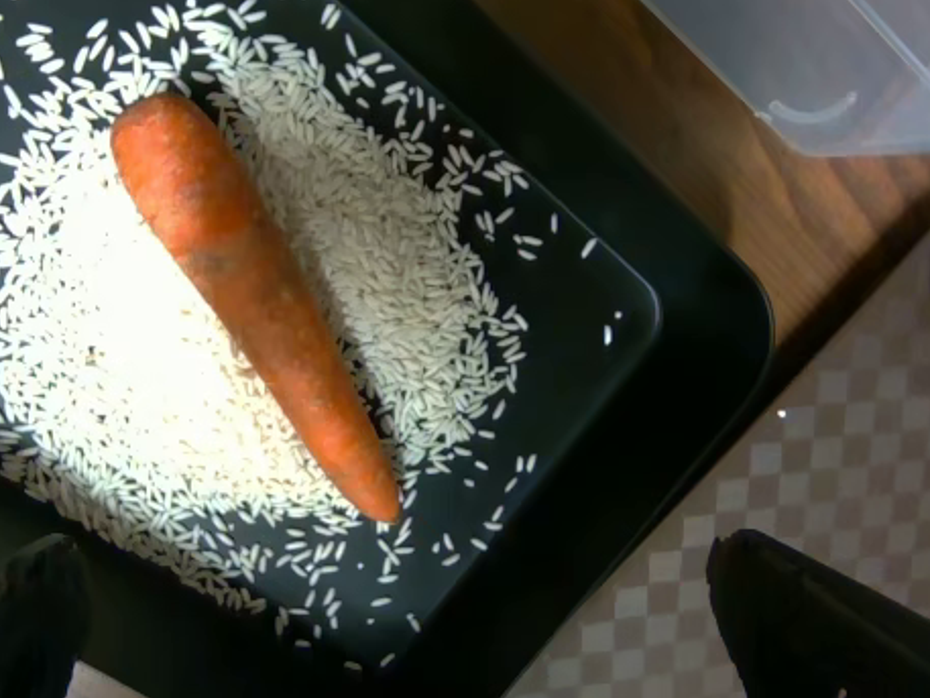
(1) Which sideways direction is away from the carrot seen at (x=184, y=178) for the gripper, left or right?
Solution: right
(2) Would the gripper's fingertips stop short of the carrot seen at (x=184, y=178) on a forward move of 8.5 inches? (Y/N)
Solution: N
